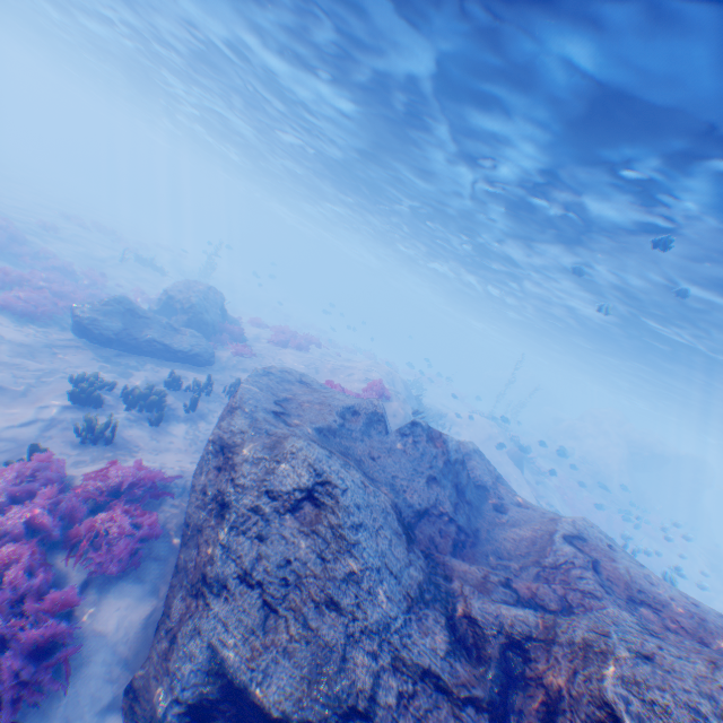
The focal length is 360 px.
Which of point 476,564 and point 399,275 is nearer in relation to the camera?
point 476,564

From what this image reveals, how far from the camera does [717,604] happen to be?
25.1 metres

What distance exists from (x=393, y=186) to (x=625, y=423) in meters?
35.4

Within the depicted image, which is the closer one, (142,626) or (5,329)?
(142,626)

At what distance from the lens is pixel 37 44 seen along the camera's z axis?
128 ft

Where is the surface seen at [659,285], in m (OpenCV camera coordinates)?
(12.22, -3.13, 14.84)

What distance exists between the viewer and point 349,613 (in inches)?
191

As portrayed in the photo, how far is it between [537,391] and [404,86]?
52355 millimetres

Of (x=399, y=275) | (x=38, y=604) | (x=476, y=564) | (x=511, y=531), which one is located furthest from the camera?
(x=399, y=275)

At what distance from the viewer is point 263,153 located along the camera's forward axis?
30047 millimetres

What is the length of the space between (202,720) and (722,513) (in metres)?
74.2

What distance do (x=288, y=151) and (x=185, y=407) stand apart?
841 inches

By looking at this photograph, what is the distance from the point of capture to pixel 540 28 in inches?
293

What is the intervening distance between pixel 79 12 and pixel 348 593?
1352 inches

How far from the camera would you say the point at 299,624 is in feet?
15.7

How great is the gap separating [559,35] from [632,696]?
10.8 metres

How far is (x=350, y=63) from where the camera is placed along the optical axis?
1206 centimetres

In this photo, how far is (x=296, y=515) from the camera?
18.3 feet

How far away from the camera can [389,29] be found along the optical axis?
9.72m

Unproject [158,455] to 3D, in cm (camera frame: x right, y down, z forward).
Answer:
(-524, 244, 934)

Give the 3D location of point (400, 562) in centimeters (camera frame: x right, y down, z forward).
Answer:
(58, 299, 539)

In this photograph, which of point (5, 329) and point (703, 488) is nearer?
point (5, 329)

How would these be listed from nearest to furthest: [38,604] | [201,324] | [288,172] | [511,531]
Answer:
[38,604], [511,531], [201,324], [288,172]
